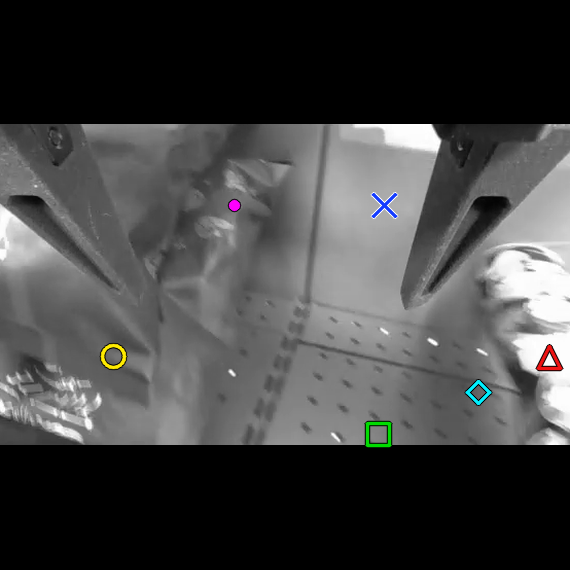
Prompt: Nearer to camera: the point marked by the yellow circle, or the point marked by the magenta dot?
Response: The point marked by the yellow circle

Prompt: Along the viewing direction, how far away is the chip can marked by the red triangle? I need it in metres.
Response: Around 0.160 m

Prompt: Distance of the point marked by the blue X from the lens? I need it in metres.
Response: Around 0.295 m

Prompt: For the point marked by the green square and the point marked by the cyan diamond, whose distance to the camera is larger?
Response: The point marked by the cyan diamond

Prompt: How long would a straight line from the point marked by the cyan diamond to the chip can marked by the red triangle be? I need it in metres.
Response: Around 0.119 m

